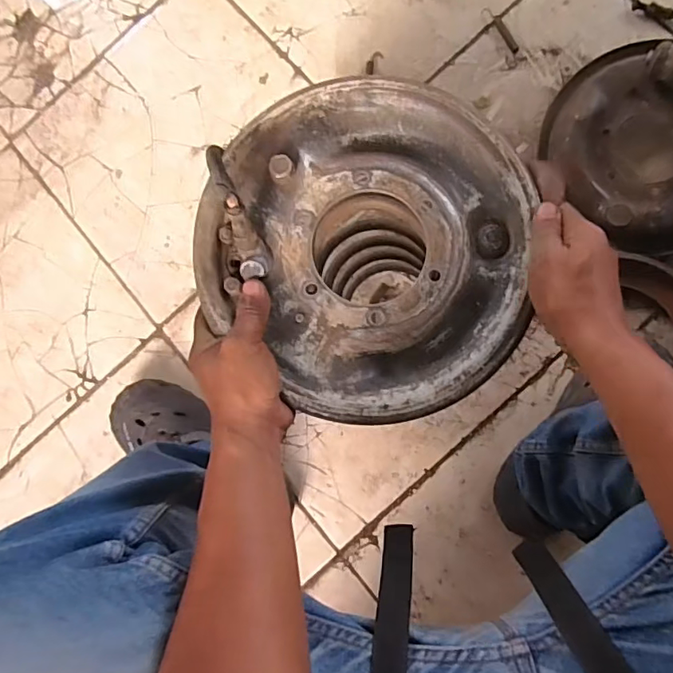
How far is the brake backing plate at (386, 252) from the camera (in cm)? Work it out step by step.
Endpoints: (366, 76), (366, 425)
Real span ≈ 27.7 cm
Apparent span = 425 − 76 = 349 px
Focal length ≈ 530 px
Depth = focal length × real span ÷ apparent span = 530 × 27.7 ÷ 349 = 42.1 cm
